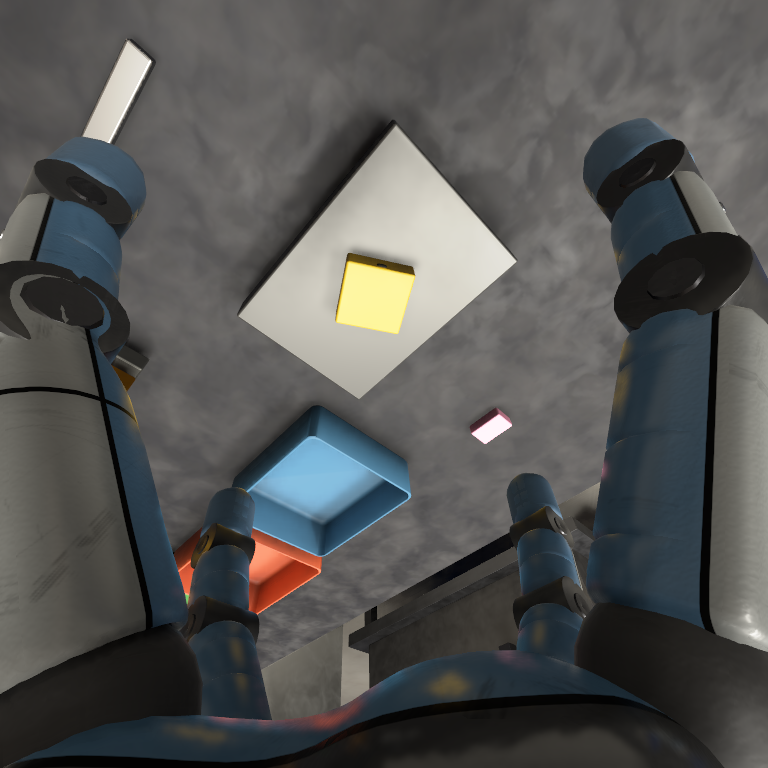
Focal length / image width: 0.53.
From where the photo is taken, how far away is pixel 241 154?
29.7cm

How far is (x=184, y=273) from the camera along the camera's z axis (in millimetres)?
347

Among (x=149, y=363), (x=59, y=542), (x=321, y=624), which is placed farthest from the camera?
(x=321, y=624)

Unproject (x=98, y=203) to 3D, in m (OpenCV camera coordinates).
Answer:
(-0.054, -0.034, 0.079)

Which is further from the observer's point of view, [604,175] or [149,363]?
[149,363]

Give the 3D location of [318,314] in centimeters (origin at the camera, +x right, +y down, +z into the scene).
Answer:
(-5.2, -5.5, 33.5)

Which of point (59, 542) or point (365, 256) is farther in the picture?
point (365, 256)

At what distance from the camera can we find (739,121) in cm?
29.8

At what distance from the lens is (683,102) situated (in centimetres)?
28.9

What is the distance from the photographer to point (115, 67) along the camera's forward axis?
0.849 ft

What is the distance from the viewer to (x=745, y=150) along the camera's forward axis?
309mm

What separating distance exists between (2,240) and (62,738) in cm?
6.9

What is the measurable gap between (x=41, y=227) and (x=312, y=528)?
0.515 m

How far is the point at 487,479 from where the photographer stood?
0.520 metres

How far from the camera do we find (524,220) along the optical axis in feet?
1.092

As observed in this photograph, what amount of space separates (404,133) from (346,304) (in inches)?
4.56

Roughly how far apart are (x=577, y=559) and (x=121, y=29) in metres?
1.919

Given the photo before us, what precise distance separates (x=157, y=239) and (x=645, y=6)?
1.193 feet

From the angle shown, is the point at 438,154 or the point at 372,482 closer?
the point at 438,154

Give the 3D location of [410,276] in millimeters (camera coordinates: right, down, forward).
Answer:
(19, -76, 300)

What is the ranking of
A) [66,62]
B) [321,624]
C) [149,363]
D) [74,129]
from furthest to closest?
[321,624], [149,363], [74,129], [66,62]

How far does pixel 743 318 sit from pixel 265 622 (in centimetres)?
82.6

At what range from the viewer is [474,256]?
312 millimetres
